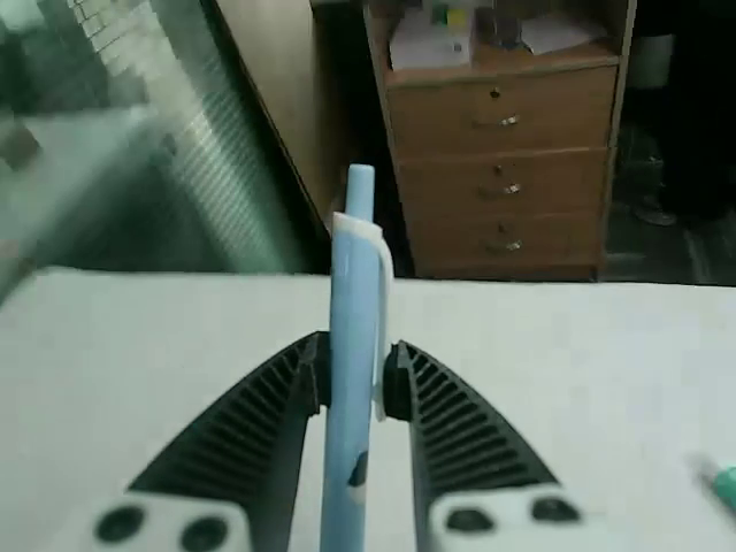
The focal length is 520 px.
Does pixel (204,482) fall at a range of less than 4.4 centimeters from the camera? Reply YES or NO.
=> NO
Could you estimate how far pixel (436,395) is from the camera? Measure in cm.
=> 11.0 centimeters
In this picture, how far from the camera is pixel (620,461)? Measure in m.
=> 0.392 meters
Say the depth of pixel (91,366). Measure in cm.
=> 56.0 centimeters
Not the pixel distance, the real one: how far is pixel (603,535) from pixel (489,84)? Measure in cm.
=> 117.0 centimeters
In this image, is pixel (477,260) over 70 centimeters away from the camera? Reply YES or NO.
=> YES
